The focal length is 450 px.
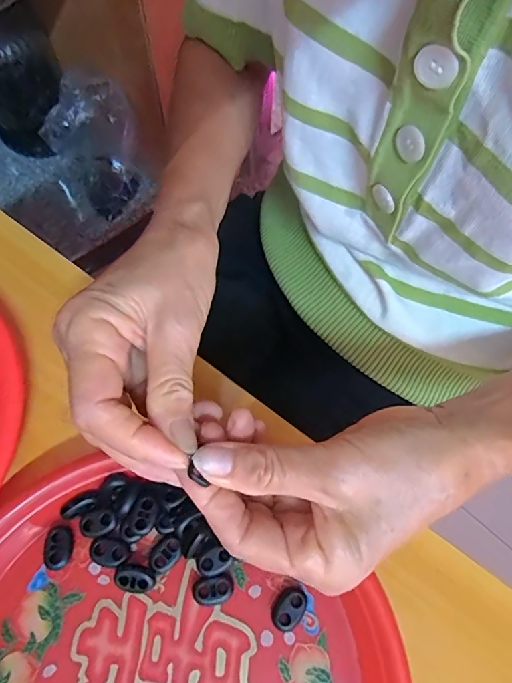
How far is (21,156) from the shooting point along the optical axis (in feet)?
3.125

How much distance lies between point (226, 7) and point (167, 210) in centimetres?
15.8

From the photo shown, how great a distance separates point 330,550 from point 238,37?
0.339 meters

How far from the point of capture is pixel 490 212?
205 millimetres

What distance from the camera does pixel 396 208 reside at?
0.829ft

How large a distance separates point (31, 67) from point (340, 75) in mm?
817

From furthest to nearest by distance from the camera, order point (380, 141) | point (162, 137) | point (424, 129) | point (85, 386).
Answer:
point (162, 137)
point (380, 141)
point (424, 129)
point (85, 386)

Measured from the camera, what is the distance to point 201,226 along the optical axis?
0.766 ft

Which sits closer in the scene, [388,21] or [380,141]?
[388,21]

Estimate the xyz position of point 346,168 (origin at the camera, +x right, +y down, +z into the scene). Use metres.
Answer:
(0.055, -0.106, 0.277)

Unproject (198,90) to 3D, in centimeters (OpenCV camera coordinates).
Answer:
(-4.0, -17.8, 32.1)

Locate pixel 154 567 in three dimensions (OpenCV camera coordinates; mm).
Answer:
(-56, 123, 248)

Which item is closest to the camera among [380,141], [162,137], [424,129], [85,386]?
[85,386]

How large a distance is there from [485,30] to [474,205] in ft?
0.228

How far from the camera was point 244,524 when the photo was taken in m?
0.193

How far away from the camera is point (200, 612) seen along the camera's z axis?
245 mm

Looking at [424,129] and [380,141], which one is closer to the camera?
[424,129]

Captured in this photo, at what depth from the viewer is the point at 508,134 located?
183mm

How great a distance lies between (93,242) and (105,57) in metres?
0.310

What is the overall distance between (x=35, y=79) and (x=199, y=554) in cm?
92.1

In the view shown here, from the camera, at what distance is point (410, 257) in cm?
28.2

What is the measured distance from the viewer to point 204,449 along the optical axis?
195 mm

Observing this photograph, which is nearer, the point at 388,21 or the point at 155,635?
the point at 388,21
